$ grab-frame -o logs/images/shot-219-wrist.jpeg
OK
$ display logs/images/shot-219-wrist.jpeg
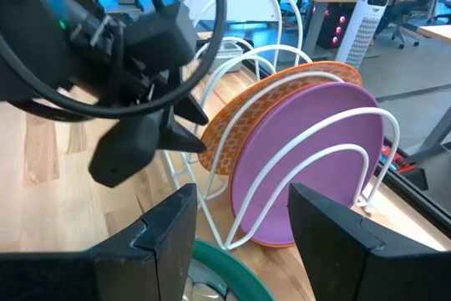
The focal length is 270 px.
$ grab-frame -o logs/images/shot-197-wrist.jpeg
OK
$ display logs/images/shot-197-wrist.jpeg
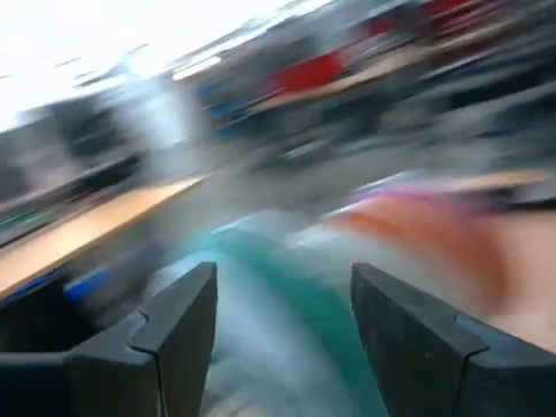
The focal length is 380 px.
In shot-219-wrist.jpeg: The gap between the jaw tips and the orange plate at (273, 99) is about 6 inches.
